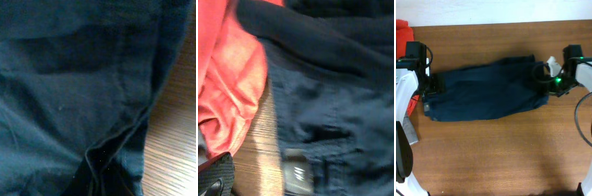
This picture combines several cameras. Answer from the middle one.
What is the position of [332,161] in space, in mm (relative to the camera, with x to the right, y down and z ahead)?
(39, 67, 183)

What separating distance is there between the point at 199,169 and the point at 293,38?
116mm

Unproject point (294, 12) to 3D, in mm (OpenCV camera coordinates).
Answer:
(-1, -70, 147)

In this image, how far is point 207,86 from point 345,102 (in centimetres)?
12.7

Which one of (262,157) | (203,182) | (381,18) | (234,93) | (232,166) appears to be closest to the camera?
(203,182)

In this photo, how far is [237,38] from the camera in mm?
162

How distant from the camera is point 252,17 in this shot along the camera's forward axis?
153 mm

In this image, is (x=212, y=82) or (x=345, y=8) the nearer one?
(x=345, y=8)

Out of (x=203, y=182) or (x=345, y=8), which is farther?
(x=345, y=8)

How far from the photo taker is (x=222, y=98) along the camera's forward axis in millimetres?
172

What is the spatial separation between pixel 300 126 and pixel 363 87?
7.2 centimetres

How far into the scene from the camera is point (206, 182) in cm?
7.9

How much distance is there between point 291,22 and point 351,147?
133 millimetres

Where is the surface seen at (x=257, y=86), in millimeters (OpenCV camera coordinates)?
(-34, -11, 169)

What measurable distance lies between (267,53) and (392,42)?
0.11 metres

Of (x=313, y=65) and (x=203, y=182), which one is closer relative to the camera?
(x=203, y=182)

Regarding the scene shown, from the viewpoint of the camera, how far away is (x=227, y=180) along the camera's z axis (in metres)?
0.09

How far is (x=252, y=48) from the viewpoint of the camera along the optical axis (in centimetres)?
16.3

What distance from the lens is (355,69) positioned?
15.5 cm

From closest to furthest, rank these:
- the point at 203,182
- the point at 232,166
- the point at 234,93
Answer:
the point at 203,182 → the point at 232,166 → the point at 234,93

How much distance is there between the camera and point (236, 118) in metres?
0.17

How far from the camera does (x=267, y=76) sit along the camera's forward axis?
0.561ft
